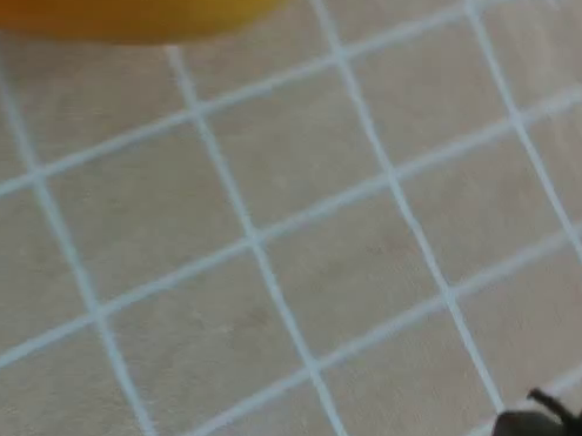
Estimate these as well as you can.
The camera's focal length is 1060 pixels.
I want to know how far the surface at (419, 292) is from the surface at (390, 174). Measure in mm.

Taking depth into account, the surface at (419, 292) and the surface at (390, 174) are 34 millimetres apart.

Need depth of the surface at (213, 65) from the camera. Measure in mm.

In camera coordinates, the surface at (213, 65) has a depth of 290 millimetres.

Depth of the surface at (242, 140) from the viewer in mm?

The scene depth at the surface at (242, 140) is 290 millimetres.

